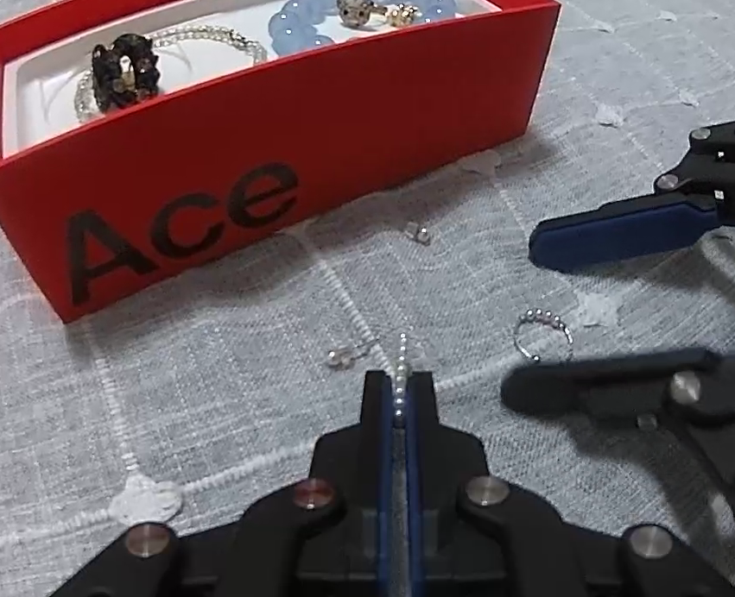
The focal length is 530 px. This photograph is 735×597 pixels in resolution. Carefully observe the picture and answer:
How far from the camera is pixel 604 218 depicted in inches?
5.70

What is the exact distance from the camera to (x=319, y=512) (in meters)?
0.08

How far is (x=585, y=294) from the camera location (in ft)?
0.50

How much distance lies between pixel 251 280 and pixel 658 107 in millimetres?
202

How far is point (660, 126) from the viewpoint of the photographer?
20.5cm

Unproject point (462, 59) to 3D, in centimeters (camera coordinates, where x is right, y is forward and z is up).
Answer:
(2.8, 14.5, 7.1)

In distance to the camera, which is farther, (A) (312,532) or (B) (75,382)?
(B) (75,382)

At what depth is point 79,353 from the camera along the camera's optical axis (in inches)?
5.16

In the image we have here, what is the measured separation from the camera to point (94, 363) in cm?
13.0

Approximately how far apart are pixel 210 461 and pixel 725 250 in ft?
0.60

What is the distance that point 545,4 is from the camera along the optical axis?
0.478 feet

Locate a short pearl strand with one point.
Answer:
(402, 357)

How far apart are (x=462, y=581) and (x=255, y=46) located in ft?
0.52

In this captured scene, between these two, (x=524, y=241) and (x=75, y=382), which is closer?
(x=75, y=382)

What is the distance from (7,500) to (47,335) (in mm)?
49

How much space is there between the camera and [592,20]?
26.2 centimetres

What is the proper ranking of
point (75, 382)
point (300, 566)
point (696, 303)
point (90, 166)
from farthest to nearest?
point (696, 303), point (75, 382), point (90, 166), point (300, 566)

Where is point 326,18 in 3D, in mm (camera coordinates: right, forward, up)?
(-15, 168, 98)
